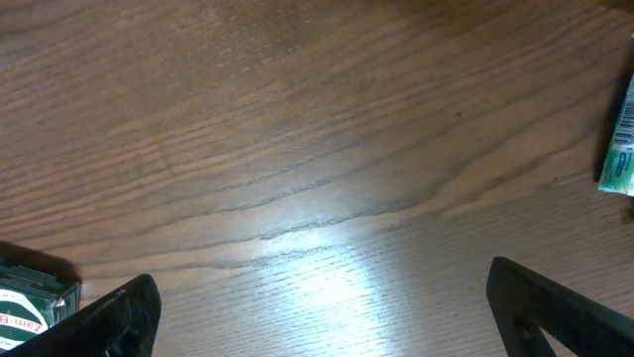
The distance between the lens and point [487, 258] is 22.7 cm.
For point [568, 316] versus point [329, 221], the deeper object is point [329, 221].
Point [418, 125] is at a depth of 20.5 cm.
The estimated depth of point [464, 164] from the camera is 21.0 cm.
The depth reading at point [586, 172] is 20.7 cm.
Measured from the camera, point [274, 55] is 19.8 cm away.
